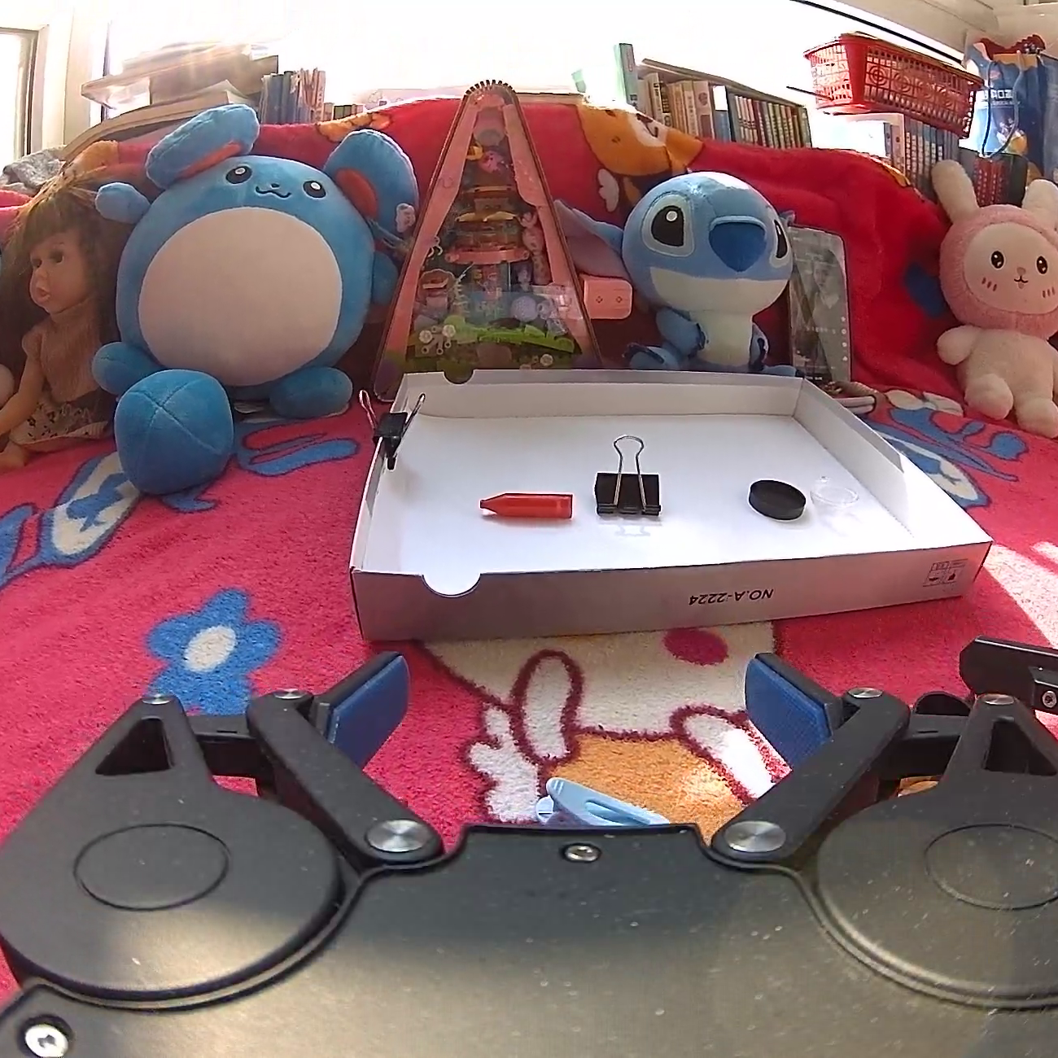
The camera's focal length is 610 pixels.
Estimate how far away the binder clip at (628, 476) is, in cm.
33.0
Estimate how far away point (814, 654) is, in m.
0.237
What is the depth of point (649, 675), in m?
0.222
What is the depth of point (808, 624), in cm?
25.2
